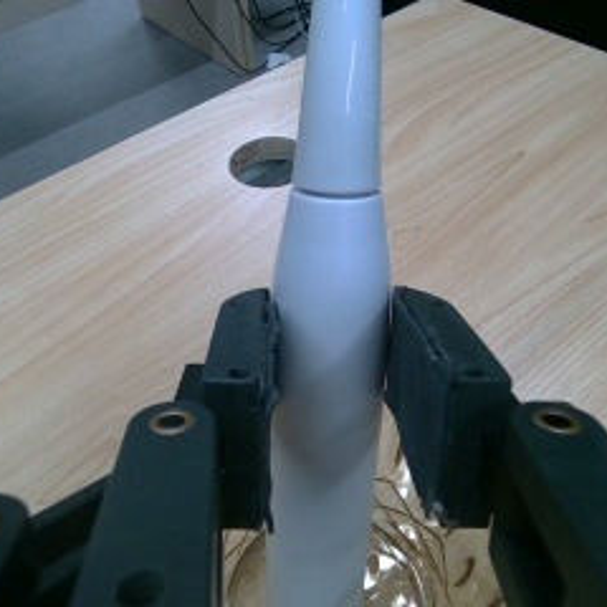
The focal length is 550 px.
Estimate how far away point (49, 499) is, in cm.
20.9
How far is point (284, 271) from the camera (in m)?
0.094
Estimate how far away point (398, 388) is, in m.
0.095
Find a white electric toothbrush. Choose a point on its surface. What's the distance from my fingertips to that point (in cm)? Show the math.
Where the fingertips would meet: pixel (322, 340), depth ≈ 11.4 cm
White electric toothbrush: pixel (332, 271), depth ≈ 8.9 cm
Forward = object depth - fingertip depth = 8.9 - 11.4 = -2.5 cm
Right of the fingertips ≈ 0.0 cm
Down from the fingertips ≈ -1.3 cm
Distance = √(forward² + right² + down²) = √((-2.5)² + 0.0² + (-1.3)²) = 2.8 cm
